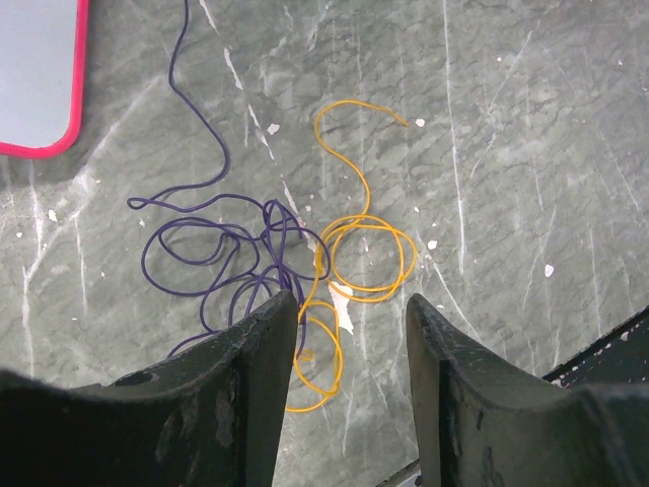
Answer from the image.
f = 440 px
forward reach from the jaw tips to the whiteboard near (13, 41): 14.5 cm
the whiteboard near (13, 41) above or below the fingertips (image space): above
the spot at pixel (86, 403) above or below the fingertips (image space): below
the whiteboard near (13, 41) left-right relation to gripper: left
